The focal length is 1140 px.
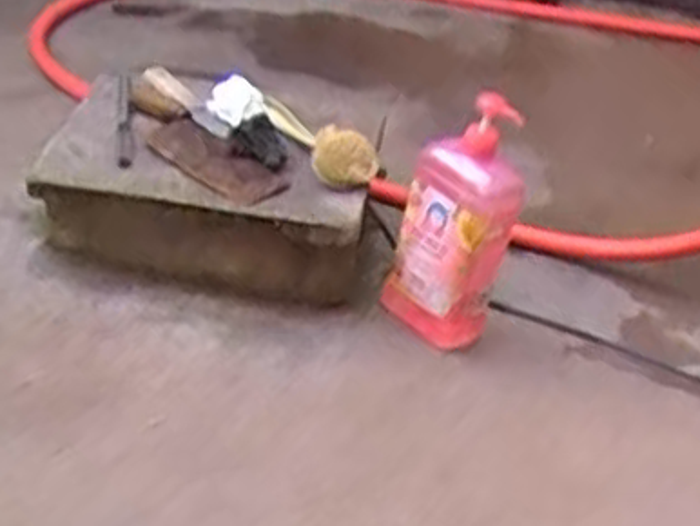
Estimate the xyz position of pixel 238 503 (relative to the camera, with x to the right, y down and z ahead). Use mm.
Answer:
(-105, 227, 1066)

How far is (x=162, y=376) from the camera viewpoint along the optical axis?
119.8 centimetres

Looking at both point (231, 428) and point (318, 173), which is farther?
point (318, 173)

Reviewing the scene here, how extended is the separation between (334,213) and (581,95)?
3.396 ft

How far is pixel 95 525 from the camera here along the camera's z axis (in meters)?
1.01

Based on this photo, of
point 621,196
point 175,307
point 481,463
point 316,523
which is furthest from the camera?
point 621,196

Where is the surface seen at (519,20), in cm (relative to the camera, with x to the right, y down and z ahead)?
(34.6, -49.5, 239.1)

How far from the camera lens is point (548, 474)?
1160mm

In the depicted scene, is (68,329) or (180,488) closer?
(180,488)

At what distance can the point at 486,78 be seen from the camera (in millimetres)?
2176

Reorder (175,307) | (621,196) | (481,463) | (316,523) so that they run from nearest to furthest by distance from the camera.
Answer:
(316,523) → (481,463) → (175,307) → (621,196)

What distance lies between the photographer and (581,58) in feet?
7.50

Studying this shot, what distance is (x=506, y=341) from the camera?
135.8 centimetres

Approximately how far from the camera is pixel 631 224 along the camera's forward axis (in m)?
1.93

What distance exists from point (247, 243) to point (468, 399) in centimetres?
30.0

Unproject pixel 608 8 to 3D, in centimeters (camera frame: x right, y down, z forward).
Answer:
(56.3, -55.6, 256.4)

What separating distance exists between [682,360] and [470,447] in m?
0.37

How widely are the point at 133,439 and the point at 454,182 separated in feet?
1.44

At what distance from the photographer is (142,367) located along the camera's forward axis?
1.20 metres

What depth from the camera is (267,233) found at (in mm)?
1285

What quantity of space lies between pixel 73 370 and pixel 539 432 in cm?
49.5

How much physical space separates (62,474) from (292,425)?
242 mm

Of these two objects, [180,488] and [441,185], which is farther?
[441,185]
